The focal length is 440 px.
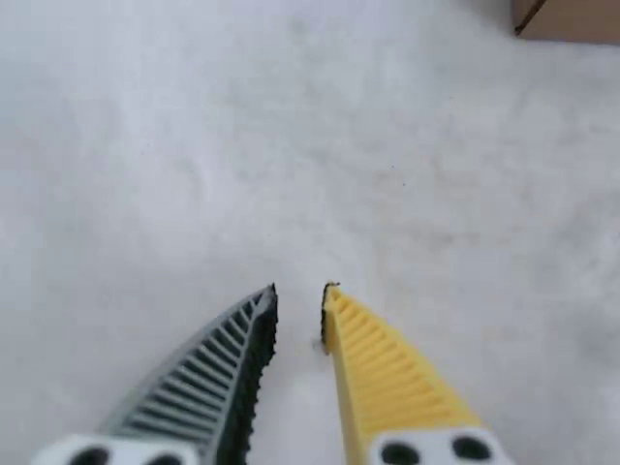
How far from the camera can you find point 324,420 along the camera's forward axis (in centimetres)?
14.2

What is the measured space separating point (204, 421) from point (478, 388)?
9.7cm

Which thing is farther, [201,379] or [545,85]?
[545,85]

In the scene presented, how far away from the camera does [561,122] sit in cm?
16.1

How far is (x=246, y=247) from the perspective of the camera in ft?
0.509

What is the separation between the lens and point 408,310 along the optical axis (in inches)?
5.84

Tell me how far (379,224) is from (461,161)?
38mm

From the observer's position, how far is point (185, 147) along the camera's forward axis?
16.4cm

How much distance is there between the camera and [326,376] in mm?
144

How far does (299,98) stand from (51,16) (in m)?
0.109

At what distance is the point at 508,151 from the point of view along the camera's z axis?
0.522ft

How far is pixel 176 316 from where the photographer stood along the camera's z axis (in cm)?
15.1

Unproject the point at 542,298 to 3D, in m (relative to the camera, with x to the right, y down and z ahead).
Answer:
(0.077, 0.022, 0.148)

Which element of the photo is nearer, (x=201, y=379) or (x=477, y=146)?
(x=201, y=379)

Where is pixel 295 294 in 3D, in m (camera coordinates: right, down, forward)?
(-0.006, 0.021, 0.151)

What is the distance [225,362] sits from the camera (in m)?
0.098

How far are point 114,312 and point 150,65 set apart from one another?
0.095 meters

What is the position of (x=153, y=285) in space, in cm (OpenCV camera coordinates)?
(-5.5, 1.8, 15.3)

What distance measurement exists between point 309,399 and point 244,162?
0.086 metres

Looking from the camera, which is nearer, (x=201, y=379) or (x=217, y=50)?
(x=201, y=379)

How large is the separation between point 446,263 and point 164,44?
137mm
